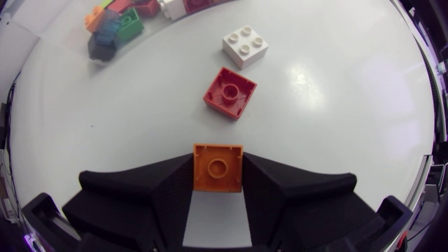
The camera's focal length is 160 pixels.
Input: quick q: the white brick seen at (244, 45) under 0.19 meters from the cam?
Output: Yes.
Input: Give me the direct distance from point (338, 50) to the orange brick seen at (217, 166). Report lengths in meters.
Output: About 0.202 meters, straight-line.
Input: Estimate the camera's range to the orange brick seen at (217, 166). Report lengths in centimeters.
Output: The camera is 10.0 centimeters from the orange brick seen at (217, 166).
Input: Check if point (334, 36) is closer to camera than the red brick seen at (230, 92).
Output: No.
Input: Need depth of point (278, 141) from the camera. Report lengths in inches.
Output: 5.3 inches.
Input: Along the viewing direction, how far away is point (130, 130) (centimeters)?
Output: 14.1 centimeters.
